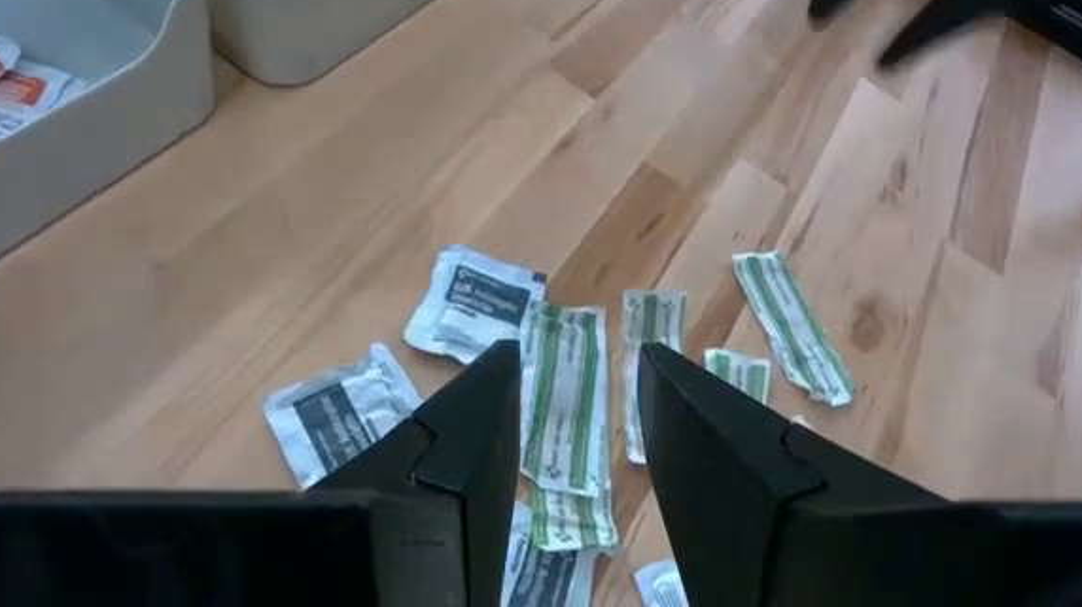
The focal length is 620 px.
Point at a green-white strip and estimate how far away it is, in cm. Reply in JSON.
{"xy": [804, 352], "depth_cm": 31.3}
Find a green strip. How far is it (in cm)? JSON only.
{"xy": [585, 407], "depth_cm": 26.7}
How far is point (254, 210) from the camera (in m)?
0.28
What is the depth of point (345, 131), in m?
0.31
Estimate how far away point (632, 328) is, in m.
0.29
